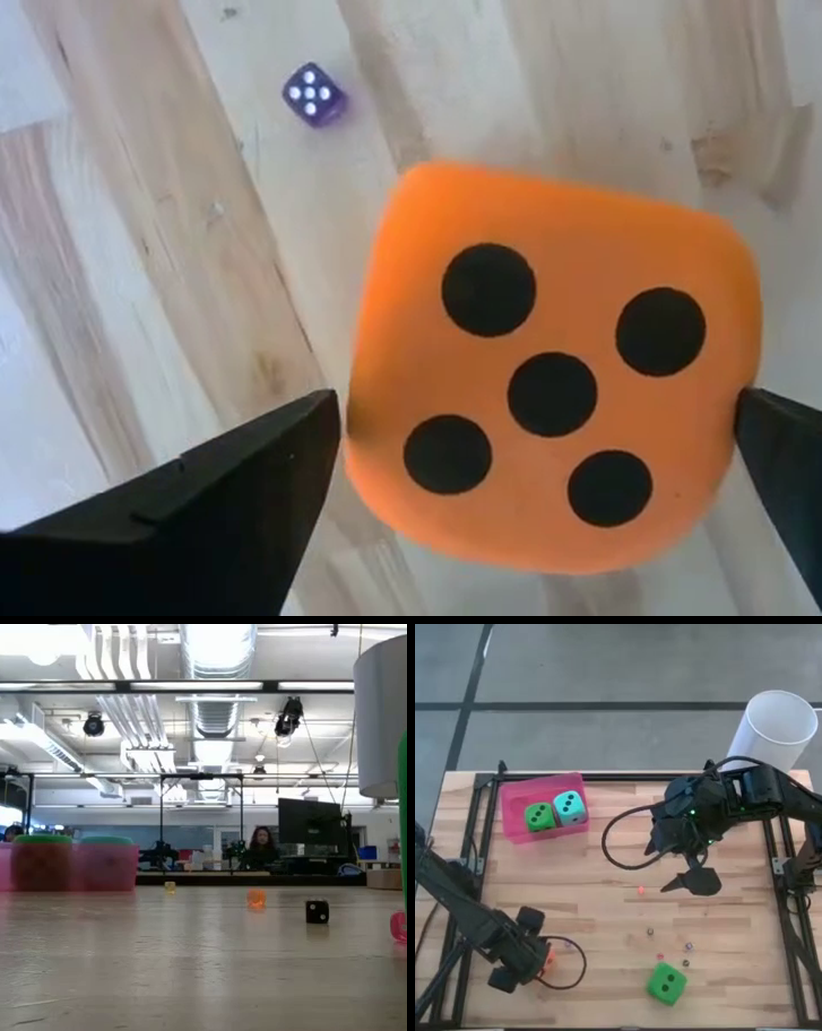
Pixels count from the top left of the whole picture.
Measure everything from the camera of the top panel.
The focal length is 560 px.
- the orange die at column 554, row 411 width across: 6.9 cm
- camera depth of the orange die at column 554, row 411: 9.8 cm
